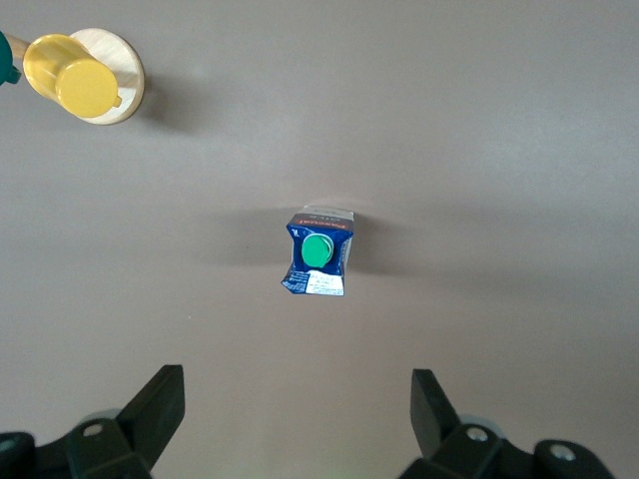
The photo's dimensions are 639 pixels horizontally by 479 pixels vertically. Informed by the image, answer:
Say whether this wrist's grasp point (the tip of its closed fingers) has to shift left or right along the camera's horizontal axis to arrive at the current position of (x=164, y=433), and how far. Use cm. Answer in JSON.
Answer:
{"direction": "left", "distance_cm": 4.4}

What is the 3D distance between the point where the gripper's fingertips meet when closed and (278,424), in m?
0.567

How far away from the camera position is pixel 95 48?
0.554 meters

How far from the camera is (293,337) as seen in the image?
0.634 metres

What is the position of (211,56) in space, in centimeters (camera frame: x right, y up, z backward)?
(-16.1, 27.0, -55.4)

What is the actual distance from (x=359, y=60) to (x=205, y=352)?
51.9 centimetres

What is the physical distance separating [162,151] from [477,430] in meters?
0.592

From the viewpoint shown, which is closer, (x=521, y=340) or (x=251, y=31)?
(x=251, y=31)

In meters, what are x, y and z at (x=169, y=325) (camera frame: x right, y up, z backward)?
(-0.256, -0.137, -0.643)

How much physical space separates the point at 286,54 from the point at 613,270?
58.4 centimetres

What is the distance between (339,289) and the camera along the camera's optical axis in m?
0.403

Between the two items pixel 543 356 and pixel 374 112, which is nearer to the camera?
pixel 374 112

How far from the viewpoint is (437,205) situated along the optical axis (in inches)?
22.74

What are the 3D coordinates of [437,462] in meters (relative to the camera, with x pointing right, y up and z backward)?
(0.027, -0.051, -0.089)

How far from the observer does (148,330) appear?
647 millimetres

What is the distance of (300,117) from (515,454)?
526 mm

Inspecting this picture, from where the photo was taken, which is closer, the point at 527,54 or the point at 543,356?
the point at 527,54

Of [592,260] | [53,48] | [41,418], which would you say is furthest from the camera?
[41,418]

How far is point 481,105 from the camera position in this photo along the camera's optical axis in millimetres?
546

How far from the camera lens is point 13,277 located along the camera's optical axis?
0.641 m

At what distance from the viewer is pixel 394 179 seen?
0.574m

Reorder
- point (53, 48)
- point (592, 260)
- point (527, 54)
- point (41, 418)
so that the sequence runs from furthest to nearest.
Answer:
point (41, 418) > point (592, 260) > point (527, 54) > point (53, 48)

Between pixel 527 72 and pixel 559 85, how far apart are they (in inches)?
1.91

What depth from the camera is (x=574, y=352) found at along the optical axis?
24.07 inches

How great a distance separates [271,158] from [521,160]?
0.366 meters

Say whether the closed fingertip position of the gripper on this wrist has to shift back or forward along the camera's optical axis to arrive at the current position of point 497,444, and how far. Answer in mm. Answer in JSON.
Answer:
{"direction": "back", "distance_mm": 63}

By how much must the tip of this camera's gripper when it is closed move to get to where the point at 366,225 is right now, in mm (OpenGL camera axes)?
(78, 91, -426)
